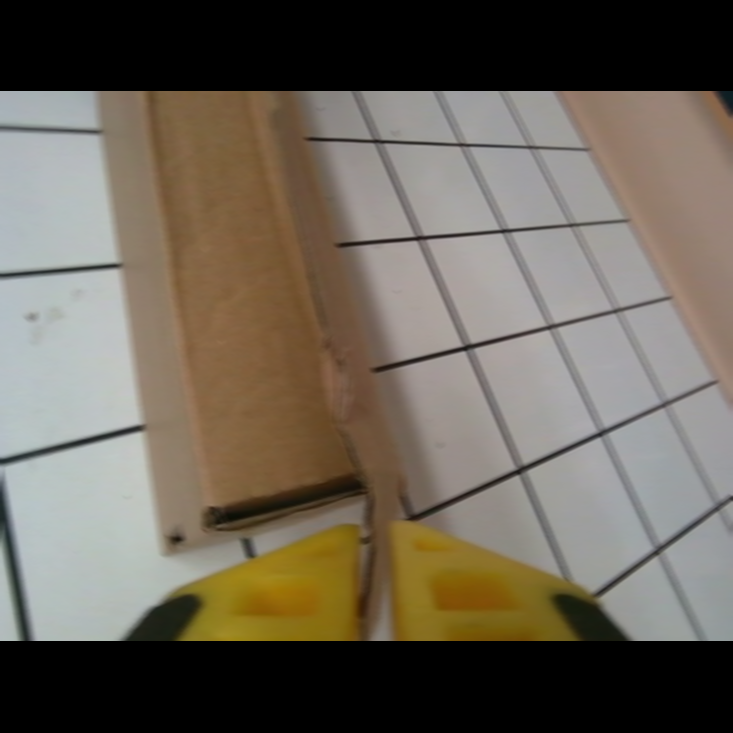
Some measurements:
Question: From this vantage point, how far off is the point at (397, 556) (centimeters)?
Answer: 7.3

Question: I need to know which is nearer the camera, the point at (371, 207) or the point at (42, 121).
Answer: point at (42, 121)

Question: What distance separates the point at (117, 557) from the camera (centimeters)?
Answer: 22.4

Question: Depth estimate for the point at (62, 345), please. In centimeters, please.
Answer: 24.9

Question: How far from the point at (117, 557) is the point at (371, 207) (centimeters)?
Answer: 29.6

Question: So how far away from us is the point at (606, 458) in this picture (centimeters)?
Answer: 38.4

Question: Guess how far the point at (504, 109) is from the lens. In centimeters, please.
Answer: 51.5

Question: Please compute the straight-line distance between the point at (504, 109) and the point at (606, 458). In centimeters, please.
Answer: 38.2

